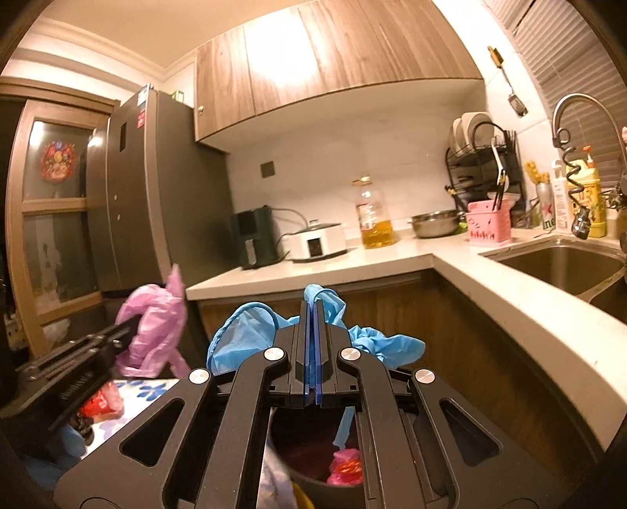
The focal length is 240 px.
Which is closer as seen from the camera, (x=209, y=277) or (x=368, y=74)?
(x=368, y=74)

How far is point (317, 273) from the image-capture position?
79.3 centimetres

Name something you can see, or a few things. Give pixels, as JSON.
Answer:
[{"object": "dark round trash bin", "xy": [314, 443]}]

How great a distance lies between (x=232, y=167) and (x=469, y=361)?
1.551m

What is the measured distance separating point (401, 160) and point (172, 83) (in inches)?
81.25

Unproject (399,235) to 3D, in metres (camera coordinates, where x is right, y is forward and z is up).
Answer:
(0.480, 1.226, 0.075)

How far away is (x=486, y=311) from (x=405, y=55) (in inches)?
44.66

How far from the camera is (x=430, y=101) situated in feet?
3.381

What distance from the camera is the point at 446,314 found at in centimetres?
65.6

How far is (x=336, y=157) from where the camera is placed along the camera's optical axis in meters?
1.277

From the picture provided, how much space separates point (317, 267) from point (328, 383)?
0.827 meters

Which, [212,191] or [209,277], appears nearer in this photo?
[209,277]

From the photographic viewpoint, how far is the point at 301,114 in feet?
3.575

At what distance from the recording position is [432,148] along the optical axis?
114.0 centimetres

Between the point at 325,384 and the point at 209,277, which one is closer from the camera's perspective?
the point at 325,384

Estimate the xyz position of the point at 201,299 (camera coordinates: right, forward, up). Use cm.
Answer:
(-46.6, 93.1, -21.6)

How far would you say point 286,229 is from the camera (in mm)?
1375

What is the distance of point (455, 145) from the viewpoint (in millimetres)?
905
